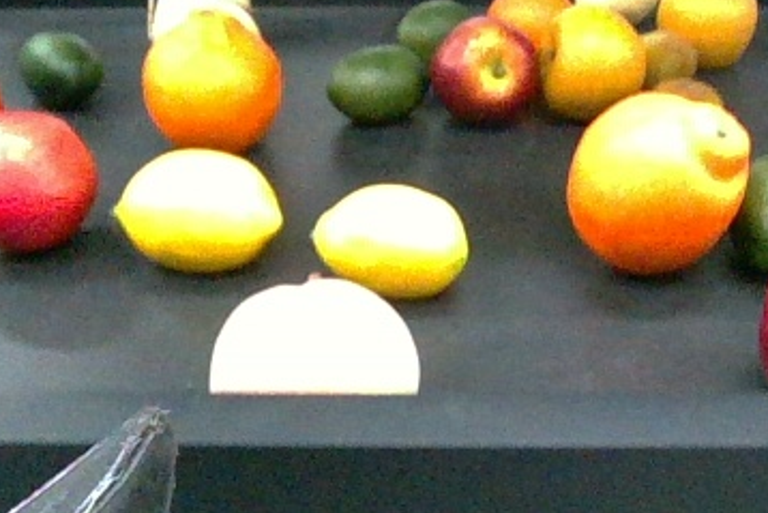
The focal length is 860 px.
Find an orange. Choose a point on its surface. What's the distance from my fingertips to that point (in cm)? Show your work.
Where the fingertips would meet: at (513, 443), depth ~ 10.0 cm
Orange: at (663, 164), depth ~ 43.5 cm
Ahead = object depth - fingertip depth = 43.5 - 10.0 = 33.5 cm
Right of the fingertips ~ 10.3 cm
Down from the fingertips ~ -6.7 cm
Distance = sqrt(ahead**2 + right**2 + down**2) = sqrt(33.5**2 + 10.3**2 + (-6.7)**2) = 35.7 cm
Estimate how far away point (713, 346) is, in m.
0.422
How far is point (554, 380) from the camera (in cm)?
40.3
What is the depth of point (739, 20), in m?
0.738
